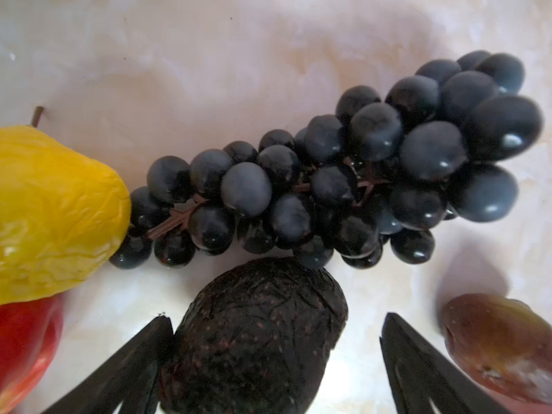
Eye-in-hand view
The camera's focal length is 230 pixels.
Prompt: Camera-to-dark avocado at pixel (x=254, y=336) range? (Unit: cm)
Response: roughly 7.8 centimetres

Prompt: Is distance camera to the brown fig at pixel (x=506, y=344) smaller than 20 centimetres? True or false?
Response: true

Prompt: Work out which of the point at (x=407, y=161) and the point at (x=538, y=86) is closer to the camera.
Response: the point at (x=407, y=161)

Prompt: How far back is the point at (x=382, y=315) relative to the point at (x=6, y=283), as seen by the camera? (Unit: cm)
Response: roughly 8.4 centimetres

